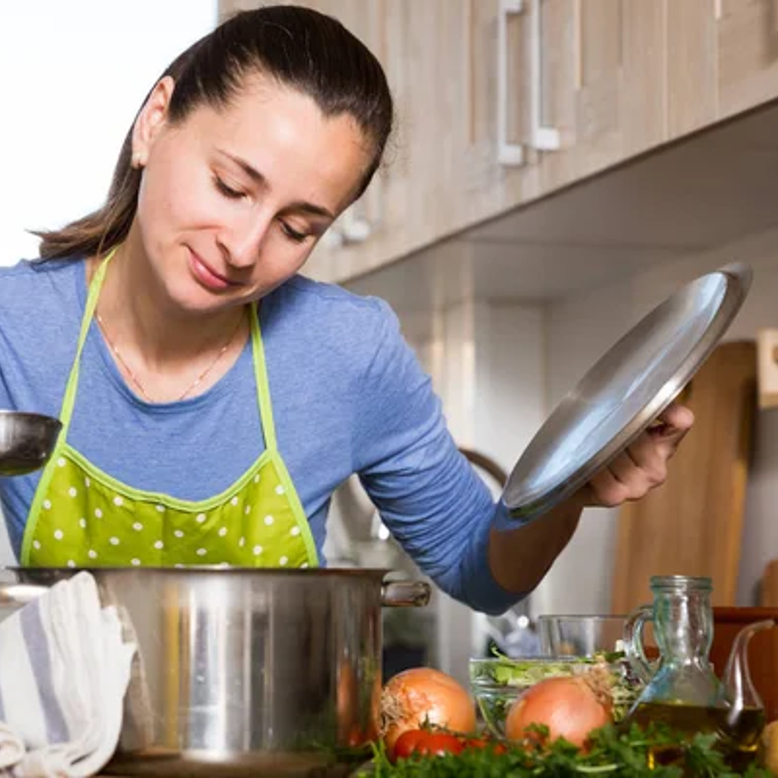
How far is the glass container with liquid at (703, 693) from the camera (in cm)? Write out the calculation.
Opposite edges: (656, 576), (743, 768)
True size ~ 14.5 cm
Size in the image = sqrt((743 - 656)**2 + (768 - 576)**2) = 211 px
Focal length ~ 1470 px
Distance from the camera = focal length * true size / size in the image = 1470 * 14.5 / 211 = 101.0 cm
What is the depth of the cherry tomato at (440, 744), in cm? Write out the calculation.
Opposite edges: (417, 743), (464, 742)
True size ~ 3.2 cm
Size in the image = sqrt((464 - 417)**2 + (743 - 742)**2) = 47 px
Distance from the camera = focal length * true size / size in the image = 1470 * 3.2 / 47 = 100.1 cm
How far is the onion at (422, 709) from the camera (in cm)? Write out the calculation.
Opposite edges: (380, 707), (475, 707)
True size ~ 7.3 cm
Size in the image = 475 - 380 = 95 px
Distance from the camera = focal length * true size / size in the image = 1470 * 7.3 / 95 = 113.0 cm
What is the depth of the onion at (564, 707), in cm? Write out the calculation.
Opposite edges: (506, 719), (610, 718)
True size ~ 7.2 cm
Size in the image = sqrt((610 - 506)**2 + (719 - 718)**2) = 104 px
Distance from the camera = focal length * true size / size in the image = 1470 * 7.2 / 104 = 101.8 cm
